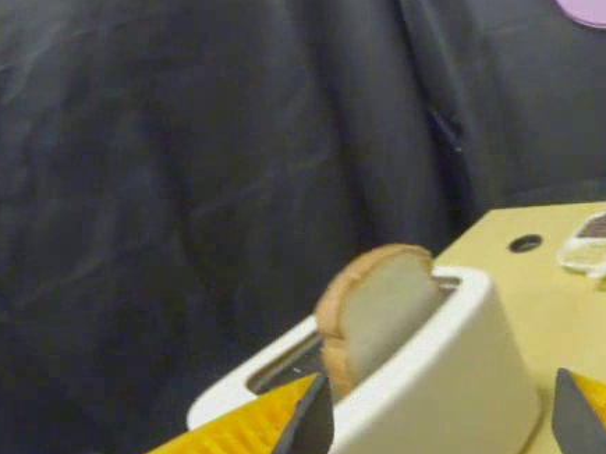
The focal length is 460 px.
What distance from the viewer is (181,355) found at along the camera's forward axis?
665mm

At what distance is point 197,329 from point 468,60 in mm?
790

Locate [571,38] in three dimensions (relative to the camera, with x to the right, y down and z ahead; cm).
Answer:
(48.5, -42.1, 68.7)

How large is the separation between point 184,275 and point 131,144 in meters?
0.231

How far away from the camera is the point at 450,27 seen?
84.9cm

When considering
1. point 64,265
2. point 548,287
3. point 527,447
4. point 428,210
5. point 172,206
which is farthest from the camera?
point 428,210

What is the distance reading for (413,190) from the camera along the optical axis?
2.973ft

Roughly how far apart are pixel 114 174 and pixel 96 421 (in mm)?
418

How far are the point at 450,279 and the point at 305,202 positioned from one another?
0.511 metres

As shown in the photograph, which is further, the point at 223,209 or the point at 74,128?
the point at 223,209

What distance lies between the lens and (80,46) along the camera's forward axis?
591 millimetres

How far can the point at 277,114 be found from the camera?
0.765 m

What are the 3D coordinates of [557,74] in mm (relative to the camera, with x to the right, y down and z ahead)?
(480, -349, 744)

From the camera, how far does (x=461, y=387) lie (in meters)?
0.245

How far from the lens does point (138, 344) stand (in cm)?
63.5

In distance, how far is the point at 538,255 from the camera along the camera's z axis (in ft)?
1.941

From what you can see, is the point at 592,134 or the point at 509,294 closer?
the point at 509,294

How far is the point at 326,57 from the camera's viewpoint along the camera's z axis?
32.61 inches

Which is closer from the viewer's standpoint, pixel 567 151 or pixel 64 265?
pixel 64 265

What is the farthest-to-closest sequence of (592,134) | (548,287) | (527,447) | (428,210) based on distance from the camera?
(428,210)
(592,134)
(548,287)
(527,447)

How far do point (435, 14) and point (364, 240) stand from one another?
22.41 inches

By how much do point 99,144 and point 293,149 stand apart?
12.99 inches

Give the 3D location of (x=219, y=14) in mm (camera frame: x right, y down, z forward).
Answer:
(-172, -408, 711)
